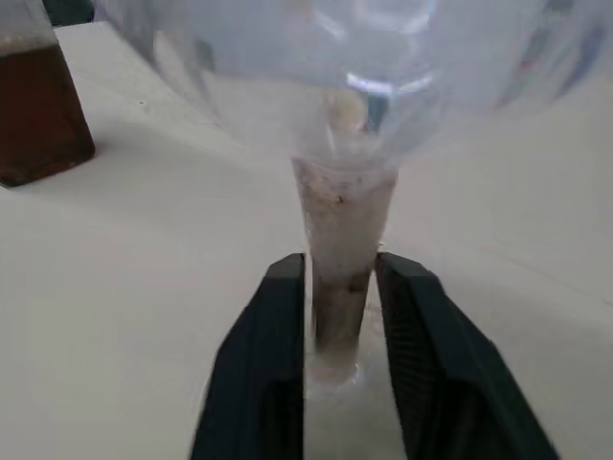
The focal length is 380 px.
Input: How far back from the lens is the spot at (366, 287)?
Output: about 91 mm
Input: distance from camera to the spot at (238, 322)?
Output: about 69 mm
Input: Which has the larger depth value, the spot at (34, 195) or the spot at (512, 391)?
Output: the spot at (34, 195)
